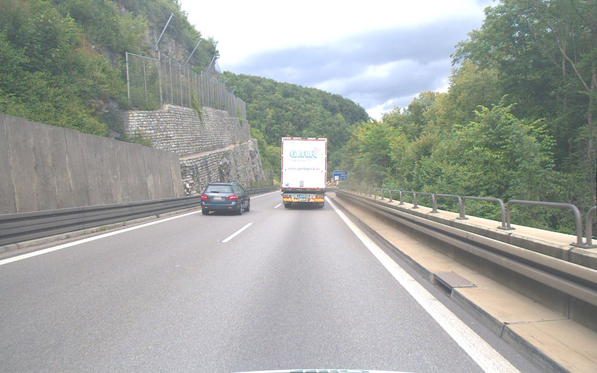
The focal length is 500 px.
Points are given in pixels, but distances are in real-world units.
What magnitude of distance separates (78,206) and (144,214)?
4.52m

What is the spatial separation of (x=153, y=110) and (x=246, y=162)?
3348 centimetres

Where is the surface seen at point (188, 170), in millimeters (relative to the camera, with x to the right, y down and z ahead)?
(-7189, -790, 31405)

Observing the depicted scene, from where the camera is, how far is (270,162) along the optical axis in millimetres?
27445

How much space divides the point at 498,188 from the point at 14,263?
23386mm

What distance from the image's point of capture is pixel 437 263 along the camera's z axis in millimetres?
8831

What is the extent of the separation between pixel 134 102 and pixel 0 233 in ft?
63.4

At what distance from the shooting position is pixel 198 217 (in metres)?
21.1

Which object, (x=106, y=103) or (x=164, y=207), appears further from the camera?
(x=106, y=103)

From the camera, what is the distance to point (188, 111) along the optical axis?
37.6 meters

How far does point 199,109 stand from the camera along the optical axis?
41.2 meters

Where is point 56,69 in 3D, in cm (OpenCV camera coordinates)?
(-1075, -471, 2185)

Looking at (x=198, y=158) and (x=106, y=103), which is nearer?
(x=106, y=103)

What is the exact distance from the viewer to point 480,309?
19.2 ft

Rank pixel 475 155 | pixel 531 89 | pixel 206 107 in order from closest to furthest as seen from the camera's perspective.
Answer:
pixel 475 155 → pixel 531 89 → pixel 206 107

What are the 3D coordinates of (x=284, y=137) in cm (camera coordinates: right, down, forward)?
(-106, -242, 2748)

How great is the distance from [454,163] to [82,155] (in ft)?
65.1

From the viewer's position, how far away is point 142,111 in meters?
28.9

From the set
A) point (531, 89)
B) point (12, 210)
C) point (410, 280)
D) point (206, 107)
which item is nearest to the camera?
point (410, 280)

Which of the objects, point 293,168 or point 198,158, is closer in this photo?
point 293,168

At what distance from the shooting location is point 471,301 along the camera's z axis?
6250 millimetres

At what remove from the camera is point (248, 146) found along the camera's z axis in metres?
73.6

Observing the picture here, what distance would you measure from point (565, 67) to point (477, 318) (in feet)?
110
